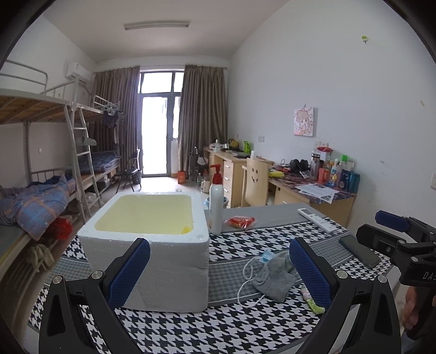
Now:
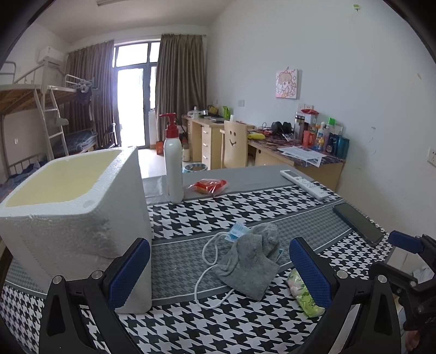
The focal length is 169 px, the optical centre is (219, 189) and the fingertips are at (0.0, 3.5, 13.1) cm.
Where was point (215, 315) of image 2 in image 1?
[252, 311]
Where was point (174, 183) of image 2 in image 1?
[216, 219]
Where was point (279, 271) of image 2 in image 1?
[295, 284]
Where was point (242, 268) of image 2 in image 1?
[271, 280]
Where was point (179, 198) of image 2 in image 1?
[218, 231]
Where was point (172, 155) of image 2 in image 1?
[217, 198]
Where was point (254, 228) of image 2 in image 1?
[279, 254]
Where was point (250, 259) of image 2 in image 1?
[277, 273]
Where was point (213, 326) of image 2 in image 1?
[251, 318]
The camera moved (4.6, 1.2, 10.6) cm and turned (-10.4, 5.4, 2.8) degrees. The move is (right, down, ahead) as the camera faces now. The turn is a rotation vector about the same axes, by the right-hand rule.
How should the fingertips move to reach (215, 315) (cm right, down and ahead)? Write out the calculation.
Match in image 1: (252, 311)
Lens distortion: too large to triangulate
Depth by eye ≈ 15.8 cm
Right of the camera ≈ -0.4 cm
Down from the camera ≈ 14.8 cm
From the fingertips = (right, down, depth) - fingertips = (-0.4, 14.8, 15.8) - (0.0, 3.5, 13.1) = (-0.4, 11.3, 2.7) cm
Between the fingers? no
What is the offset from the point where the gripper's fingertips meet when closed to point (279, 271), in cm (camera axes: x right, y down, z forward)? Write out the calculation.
Match in image 1: (295, 284)
Lens distortion: too large to triangulate
Depth by eye ≈ 21.5 cm
Right of the camera ≈ 8.9 cm
Down from the camera ≈ 12.1 cm
From the fingertips = (right, down, depth) - fingertips = (8.9, 12.1, 21.5) - (0.0, 3.5, 13.1) = (8.9, 8.6, 8.4) cm
Between the fingers? no
